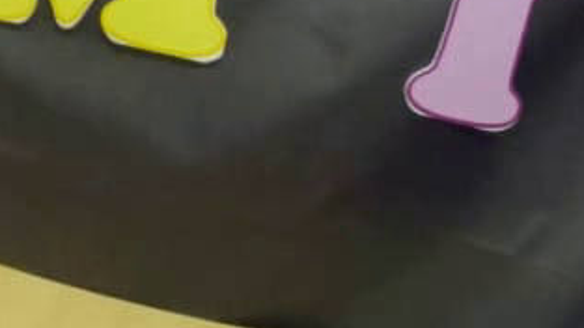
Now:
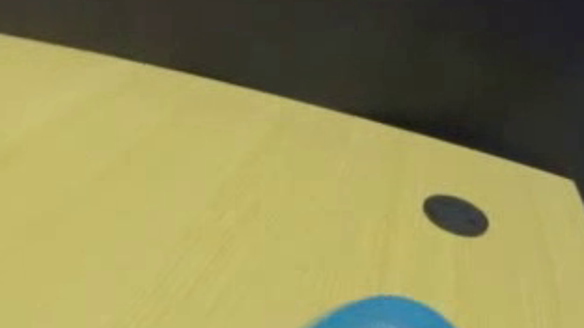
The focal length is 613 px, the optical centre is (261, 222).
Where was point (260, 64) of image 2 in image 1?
[151, 282]
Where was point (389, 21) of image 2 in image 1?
[256, 254]
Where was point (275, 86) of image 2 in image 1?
[162, 299]
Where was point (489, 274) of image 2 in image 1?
out of view
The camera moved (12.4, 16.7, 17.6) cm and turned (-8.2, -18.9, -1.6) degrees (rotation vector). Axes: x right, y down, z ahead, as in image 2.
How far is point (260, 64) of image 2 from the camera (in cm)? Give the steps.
Same point in image 1: (151, 282)
Lens distortion: too large to triangulate
Depth by eye ≈ 64.2 cm
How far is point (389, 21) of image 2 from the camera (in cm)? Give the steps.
Same point in image 1: (256, 254)
Lens distortion: too large to triangulate
Depth by eye ≈ 57.6 cm
